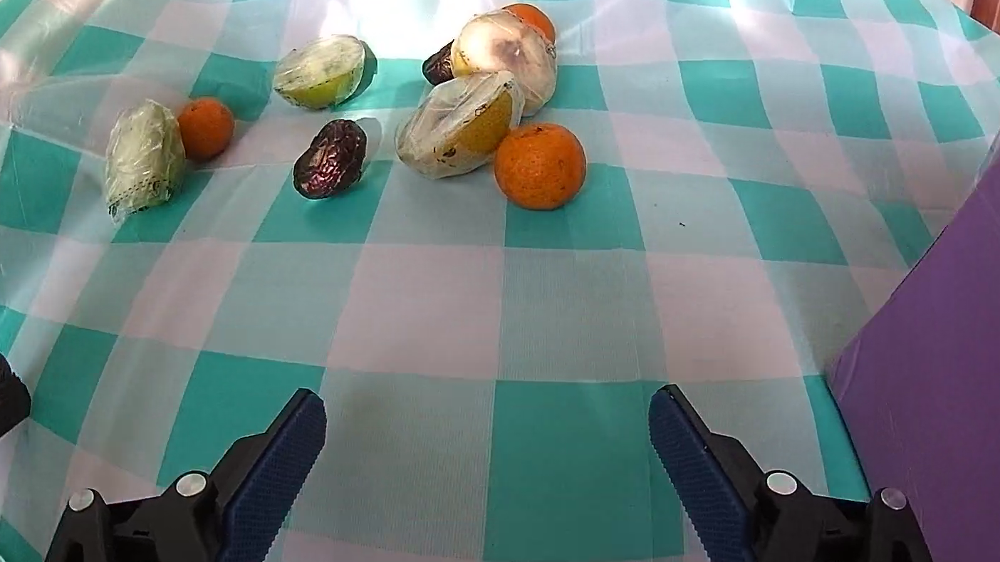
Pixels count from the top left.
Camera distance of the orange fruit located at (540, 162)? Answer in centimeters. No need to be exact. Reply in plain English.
The orange fruit located at (540, 162) appears at a camera distance of 16 centimeters.
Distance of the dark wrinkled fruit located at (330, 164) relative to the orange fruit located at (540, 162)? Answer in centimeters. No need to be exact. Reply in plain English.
The distance of the orange fruit located at (540, 162) from the dark wrinkled fruit located at (330, 164) is about 9 centimeters.
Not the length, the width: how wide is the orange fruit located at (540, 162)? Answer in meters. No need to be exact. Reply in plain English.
The orange fruit located at (540, 162) is approximately 0.04 meters in width.
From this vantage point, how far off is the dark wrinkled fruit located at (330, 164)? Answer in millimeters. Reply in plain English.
The dark wrinkled fruit located at (330, 164) lies at roughly 177 millimeters from the camera.
